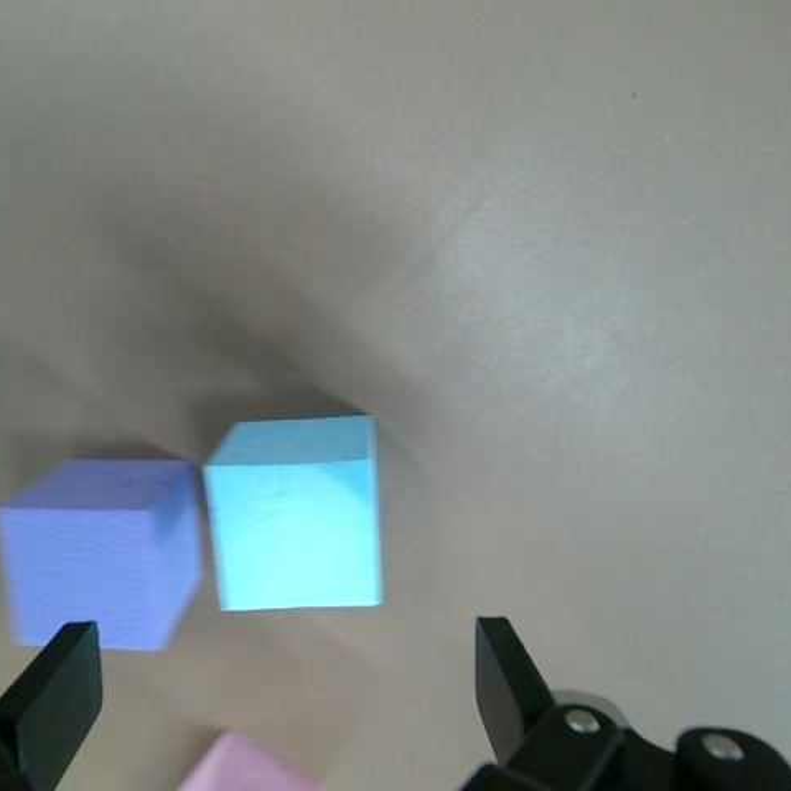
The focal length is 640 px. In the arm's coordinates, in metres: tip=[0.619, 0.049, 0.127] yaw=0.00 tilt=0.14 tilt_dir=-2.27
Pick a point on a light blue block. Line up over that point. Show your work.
Light blue block: at (295, 511)
Where the gripper would land: (317, 517)
Error right in the image ≈ -0.008 m
Error up in the image ≈ 0.002 m
Image right, in the arm's axes = (cos(yaw), sin(yaw)) = (cos(0.00), sin(0.00)) = (1.000, 0.000)
Image up, in the arm's axes = (-sin(yaw), cos(yaw)) = (0.000, 1.000)
Move = error right · image right + error up · image up = -0.008 · (1.000, 0.000) + 0.002 · (0.000, 1.000) = (-0.008, 0.002) m
Target = tip + move = (0.619, 0.049) + (-0.008, 0.002) = (0.611, 0.051) m
Distance to move = √((-0.008)² + 0.002²) = 0.008 m
Lined up to begin with (within 0.02 m)? 0.008 < 0.02, so yes
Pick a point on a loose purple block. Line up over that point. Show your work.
Loose purple block: at (101, 552)
Where the gripper would land: (317, 517)
Error right in the image ≈ -0.083 m
Error up in the image ≈ -0.017 m
Image right, in the arm's axes = (cos(yaw), sin(yaw)) = (cos(0.00), sin(0.00)) = (1.000, 0.000)
Image up, in the arm's axes = (-sin(yaw), cos(yaw)) = (0.000, 1.000)
Move = error right · image right + error up · image up = -0.083 · (1.000, 0.000) + (-0.017) · (0.000, 1.000) = (-0.083, -0.017) m
Target = tip + move = (0.619, 0.049) + (-0.083, -0.017) = (0.536, 0.032) m
Distance to move = √((-0.083)² + (-0.017)²) = 0.085 m
Lined up to begin with (within 0.02 m)? 0.085 ≥ 0.02, so no
